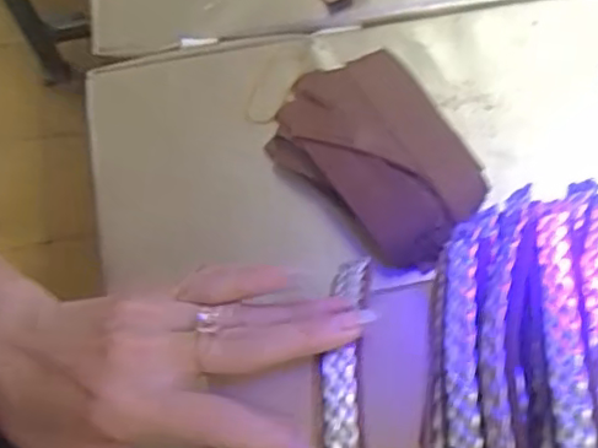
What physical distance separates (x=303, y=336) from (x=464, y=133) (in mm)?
216

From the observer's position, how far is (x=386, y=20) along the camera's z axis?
503 millimetres

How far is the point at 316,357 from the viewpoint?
0.951 feet

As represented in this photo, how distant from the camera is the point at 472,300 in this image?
0.28 meters

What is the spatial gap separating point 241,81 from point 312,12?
7.0 cm

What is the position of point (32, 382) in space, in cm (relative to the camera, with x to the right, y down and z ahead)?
(-9.7, 6.2, 30.6)

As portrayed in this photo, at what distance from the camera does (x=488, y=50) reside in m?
0.47

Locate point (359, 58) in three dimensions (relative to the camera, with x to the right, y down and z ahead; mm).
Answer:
(43, -105, 481)

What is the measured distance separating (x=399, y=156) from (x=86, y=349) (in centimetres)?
20.4

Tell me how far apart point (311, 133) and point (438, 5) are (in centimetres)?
14.3

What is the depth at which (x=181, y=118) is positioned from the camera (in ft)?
1.61

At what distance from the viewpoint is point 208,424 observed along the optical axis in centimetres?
27.5

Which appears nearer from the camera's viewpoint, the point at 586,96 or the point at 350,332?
the point at 350,332

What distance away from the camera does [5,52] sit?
55.60 inches

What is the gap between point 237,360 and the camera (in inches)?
11.42

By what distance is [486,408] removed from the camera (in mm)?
253

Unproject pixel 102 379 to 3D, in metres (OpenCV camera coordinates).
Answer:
(-0.068, 0.058, 0.283)

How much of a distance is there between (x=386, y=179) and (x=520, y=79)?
120mm
